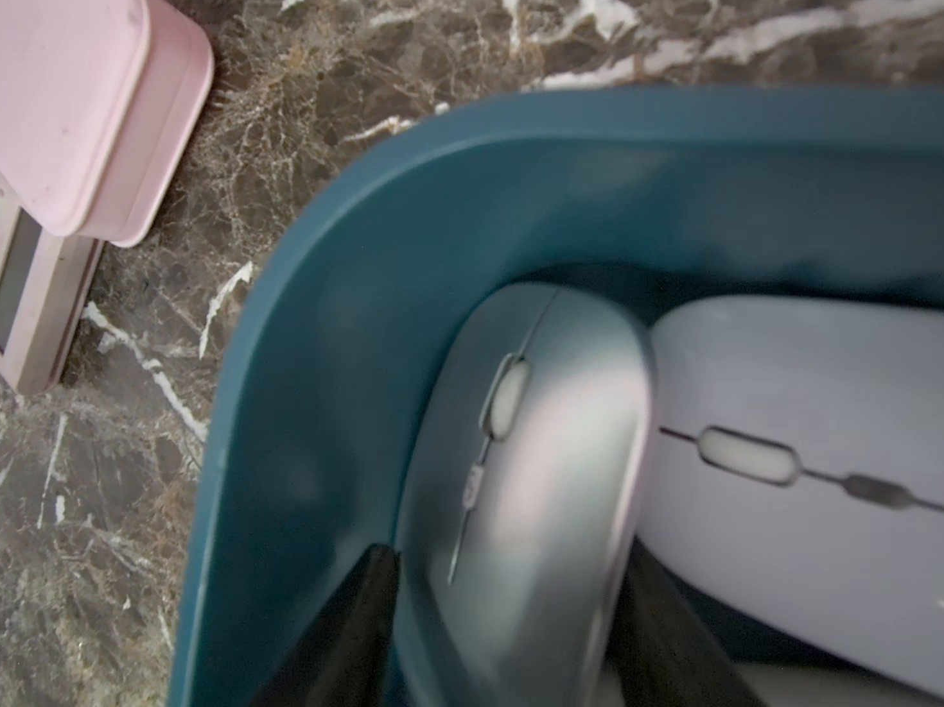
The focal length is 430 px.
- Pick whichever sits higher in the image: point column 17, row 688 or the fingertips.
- The fingertips.
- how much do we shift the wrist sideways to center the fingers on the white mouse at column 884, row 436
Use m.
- Right 0.060 m.
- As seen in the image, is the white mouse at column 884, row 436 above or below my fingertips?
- Above.
